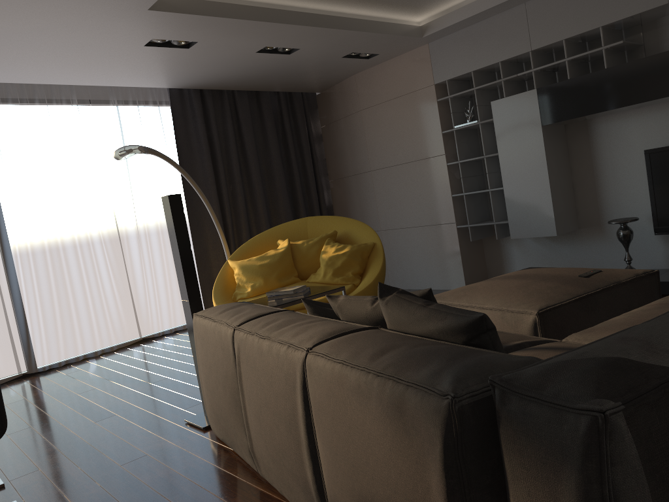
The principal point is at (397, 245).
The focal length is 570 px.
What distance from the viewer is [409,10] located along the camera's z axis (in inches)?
203

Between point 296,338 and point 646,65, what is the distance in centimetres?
360

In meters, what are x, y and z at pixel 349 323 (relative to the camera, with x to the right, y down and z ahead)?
(-0.17, 0.27, 2.02)

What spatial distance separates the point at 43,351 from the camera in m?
5.23

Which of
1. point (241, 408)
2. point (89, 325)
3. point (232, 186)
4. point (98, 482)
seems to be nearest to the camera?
point (241, 408)

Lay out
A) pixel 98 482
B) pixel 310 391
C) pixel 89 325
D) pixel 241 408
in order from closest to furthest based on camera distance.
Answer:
pixel 310 391 → pixel 241 408 → pixel 98 482 → pixel 89 325

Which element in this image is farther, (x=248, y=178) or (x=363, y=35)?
(x=248, y=178)

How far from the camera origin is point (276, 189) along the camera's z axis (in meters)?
6.87

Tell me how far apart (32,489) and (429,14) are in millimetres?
4707

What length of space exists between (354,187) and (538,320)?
4.43 metres

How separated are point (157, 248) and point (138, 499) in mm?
4107

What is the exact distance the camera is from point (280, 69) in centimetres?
577

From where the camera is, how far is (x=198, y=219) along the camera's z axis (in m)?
6.12

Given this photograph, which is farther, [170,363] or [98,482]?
[170,363]

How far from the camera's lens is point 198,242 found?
6067 millimetres

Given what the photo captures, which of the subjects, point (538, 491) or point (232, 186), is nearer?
point (538, 491)

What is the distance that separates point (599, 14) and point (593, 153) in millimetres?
1176

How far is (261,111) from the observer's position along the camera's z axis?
677 centimetres

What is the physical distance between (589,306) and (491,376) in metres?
2.14

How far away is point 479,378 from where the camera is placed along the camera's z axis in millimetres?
1193

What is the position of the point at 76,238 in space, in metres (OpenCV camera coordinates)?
(-3.07, -0.06, 5.49)

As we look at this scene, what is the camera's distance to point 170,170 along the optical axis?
6.21m

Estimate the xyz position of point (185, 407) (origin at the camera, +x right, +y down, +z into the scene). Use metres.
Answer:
(-1.30, 0.99, 3.52)
